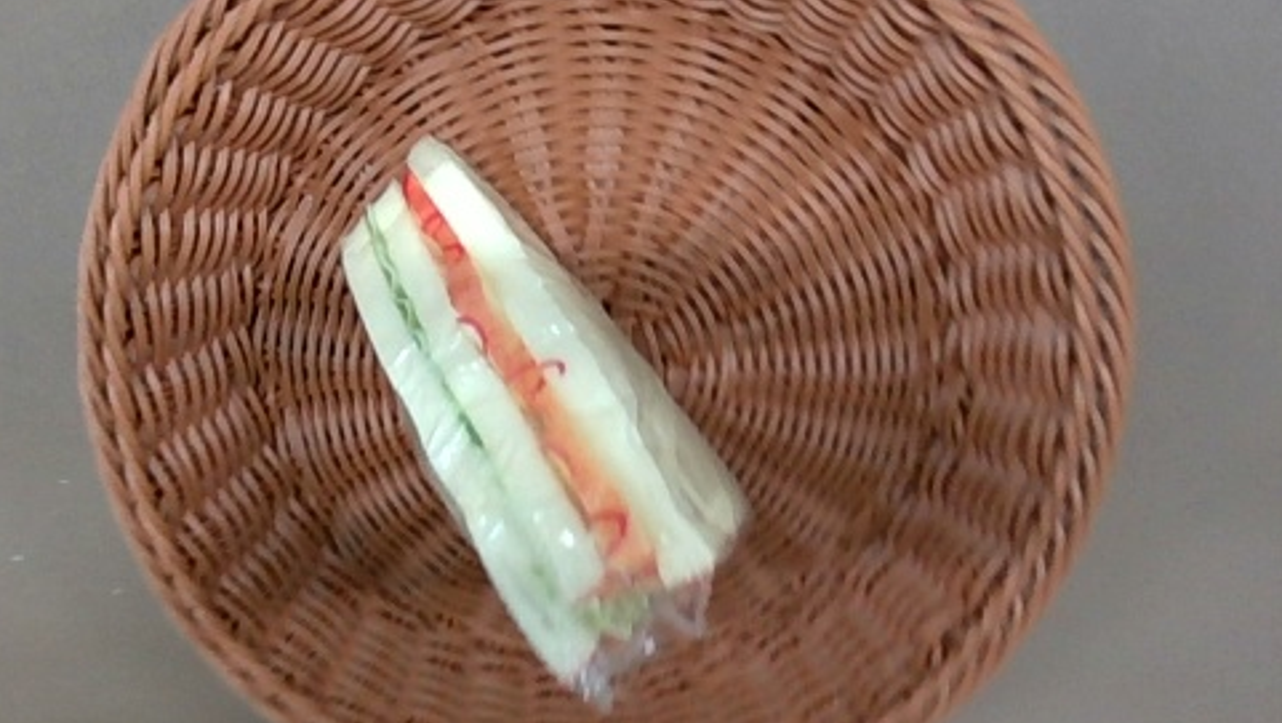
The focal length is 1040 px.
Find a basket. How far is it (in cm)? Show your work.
Pixel: (910, 297)
Endpoints: (198, 643), (1013, 1)
Size in the image = √((1013 - 198)² + (643 - 1)²) = 1037 px
Real size ≈ 29.0 cm
Depth = focal length · real size / size in the image = 1040 · 29.0 / 1037 = 29.1 cm
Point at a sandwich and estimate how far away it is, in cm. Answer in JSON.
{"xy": [534, 393], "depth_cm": 24.9}
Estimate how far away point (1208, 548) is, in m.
0.359
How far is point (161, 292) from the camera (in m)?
0.294
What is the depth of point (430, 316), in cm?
27.2
